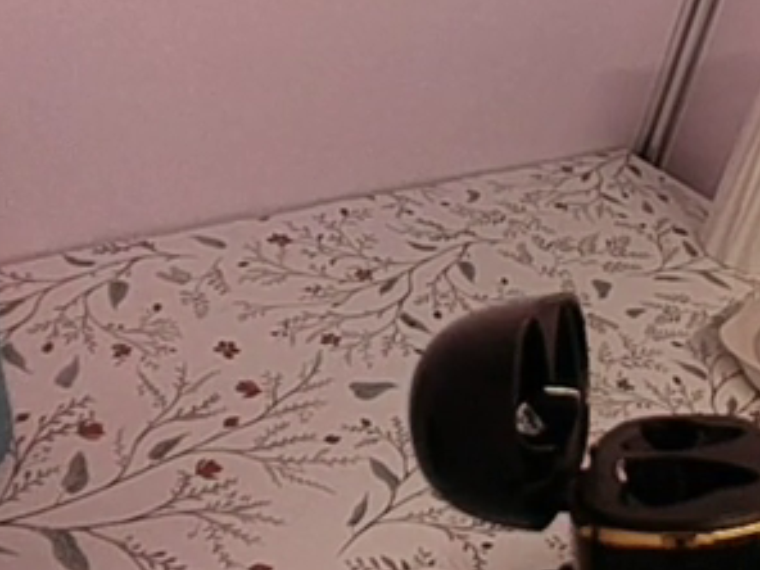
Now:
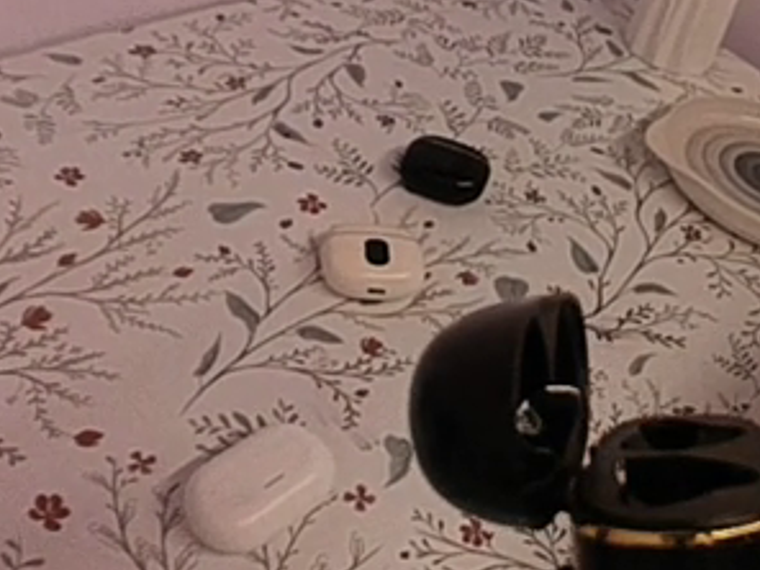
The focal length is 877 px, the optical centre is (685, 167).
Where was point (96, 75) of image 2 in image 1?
[240, 259]
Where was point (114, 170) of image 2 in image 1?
[265, 347]
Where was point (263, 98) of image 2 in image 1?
[388, 290]
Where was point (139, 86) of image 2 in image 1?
[280, 272]
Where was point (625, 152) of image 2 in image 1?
[701, 346]
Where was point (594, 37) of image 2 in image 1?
[672, 238]
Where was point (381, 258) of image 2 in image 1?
hidden
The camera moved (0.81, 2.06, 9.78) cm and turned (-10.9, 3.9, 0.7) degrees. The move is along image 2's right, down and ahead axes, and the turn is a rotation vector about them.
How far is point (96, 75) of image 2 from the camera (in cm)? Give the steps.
Same point in image 1: (240, 259)
Lens distortion: too large to triangulate
Depth: about 47.6 cm
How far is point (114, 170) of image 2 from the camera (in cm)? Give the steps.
Same point in image 1: (265, 347)
Lens distortion: too large to triangulate
Depth: about 41.7 cm
